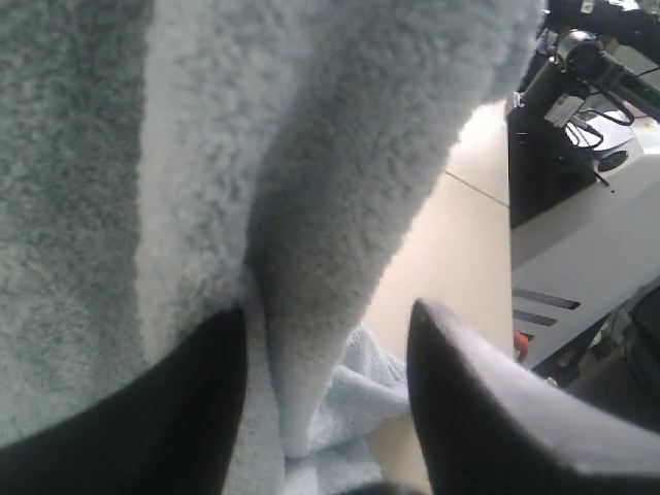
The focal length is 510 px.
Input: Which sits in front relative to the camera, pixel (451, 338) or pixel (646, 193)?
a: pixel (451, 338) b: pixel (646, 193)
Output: a
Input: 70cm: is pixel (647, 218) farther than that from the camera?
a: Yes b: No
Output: a
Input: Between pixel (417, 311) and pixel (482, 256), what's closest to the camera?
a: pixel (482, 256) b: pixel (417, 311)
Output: b
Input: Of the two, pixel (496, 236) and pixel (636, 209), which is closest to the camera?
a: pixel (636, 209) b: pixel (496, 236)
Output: b
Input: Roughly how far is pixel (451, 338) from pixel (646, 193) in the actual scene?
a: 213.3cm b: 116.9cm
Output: b
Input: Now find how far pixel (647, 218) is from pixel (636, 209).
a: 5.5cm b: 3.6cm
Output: b
